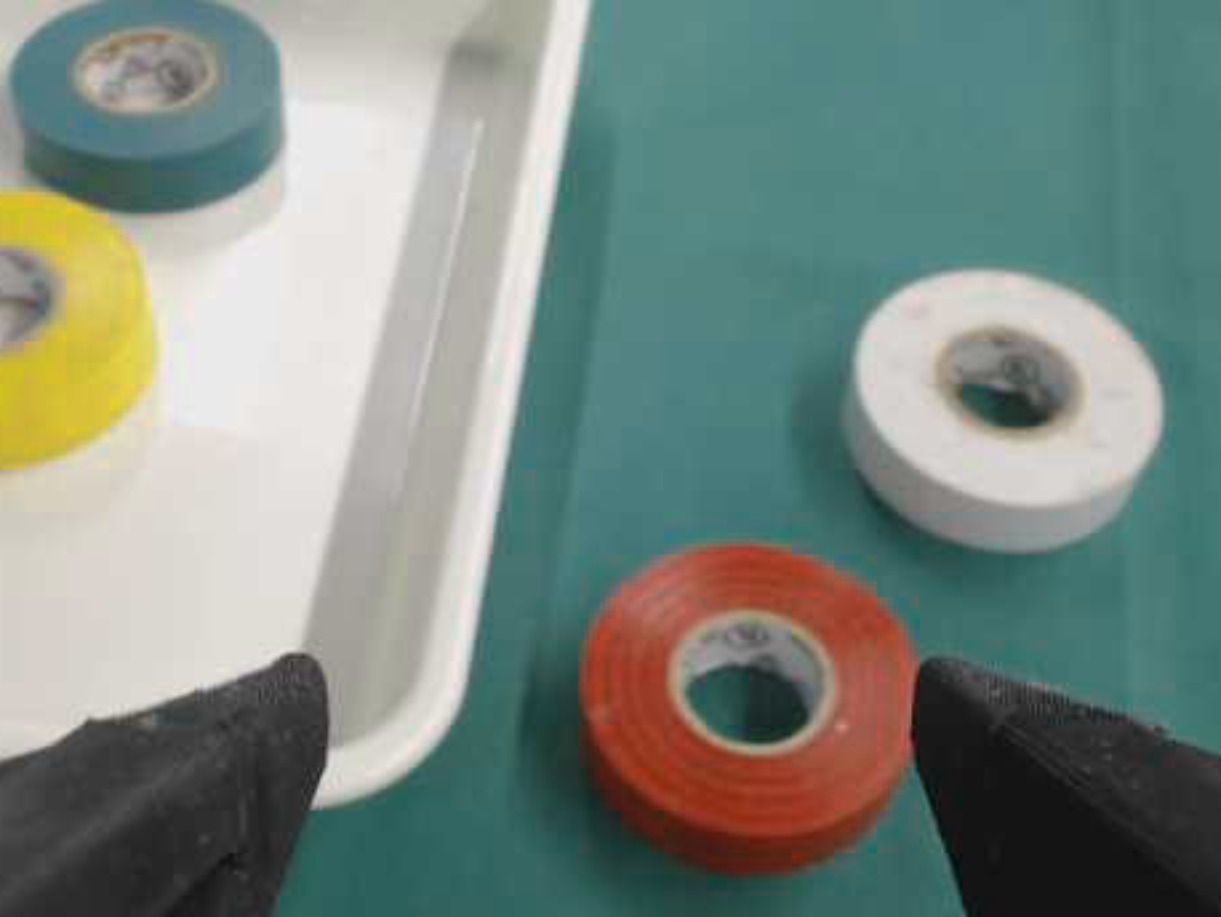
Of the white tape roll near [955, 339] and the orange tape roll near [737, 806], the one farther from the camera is the white tape roll.
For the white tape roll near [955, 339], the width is 0.074 m.
